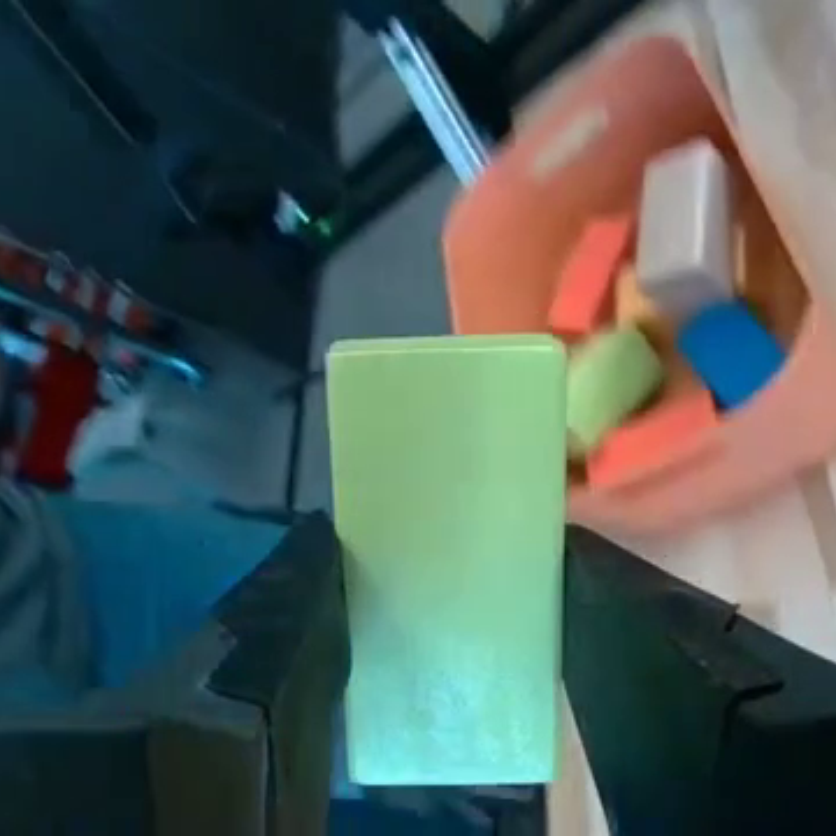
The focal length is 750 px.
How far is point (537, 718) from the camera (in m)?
0.100
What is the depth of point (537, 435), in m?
0.093
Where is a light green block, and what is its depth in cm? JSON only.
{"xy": [449, 535], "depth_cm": 9.5}
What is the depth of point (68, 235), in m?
1.926
